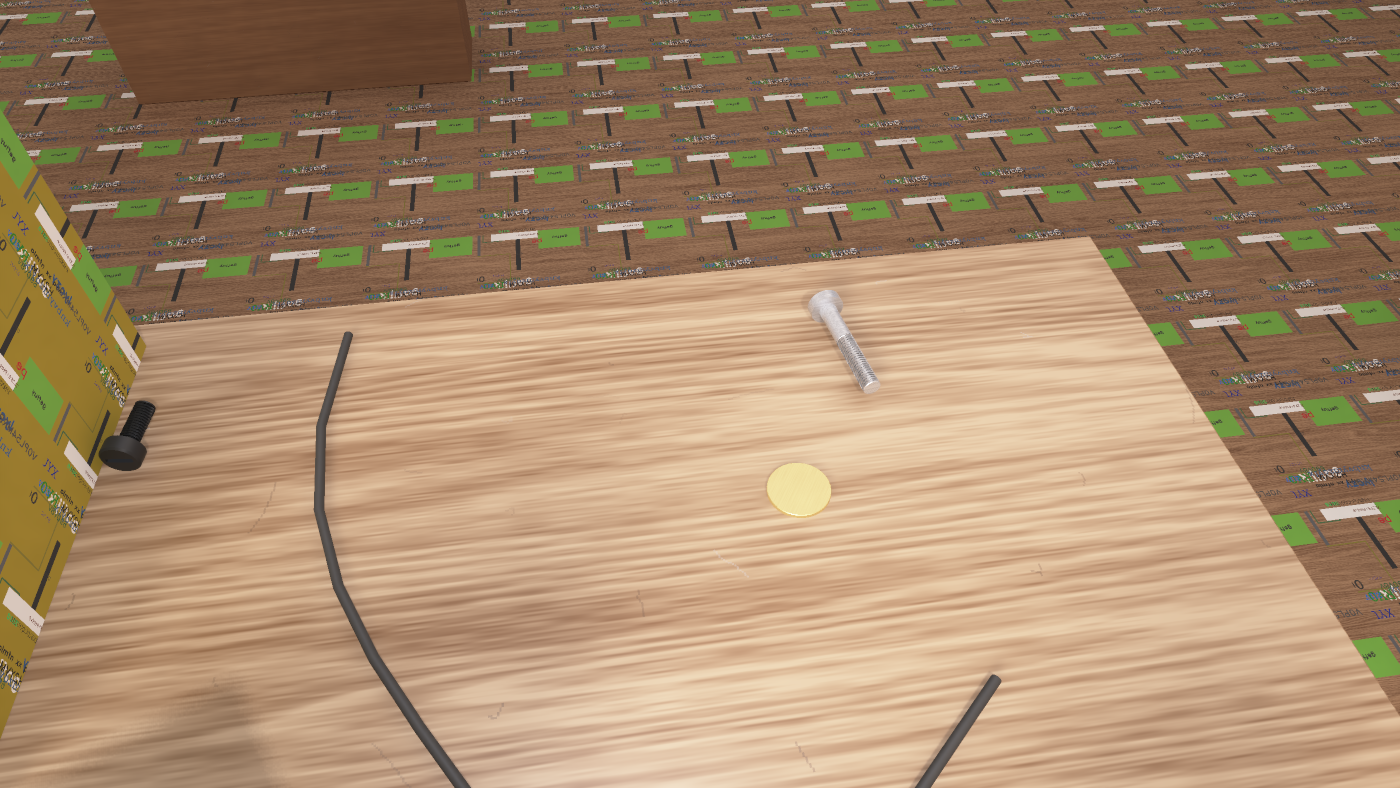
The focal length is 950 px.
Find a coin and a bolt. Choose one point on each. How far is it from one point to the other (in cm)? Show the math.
Coin: at (798, 490), depth ≈ 37.0 cm
Bolt: at (843, 337), depth ≈ 41.3 cm
Offset in the image plane ≈ 6.6 cm
Depth offset = 41.3 − 37.0 = 4.3 cm
Distance = √(offset in the image plane² + depth offset²) = √(6.6² + 4.3²) = 7.9 cm
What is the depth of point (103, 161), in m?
1.778
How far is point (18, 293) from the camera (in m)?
0.332
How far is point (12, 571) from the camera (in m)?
0.317
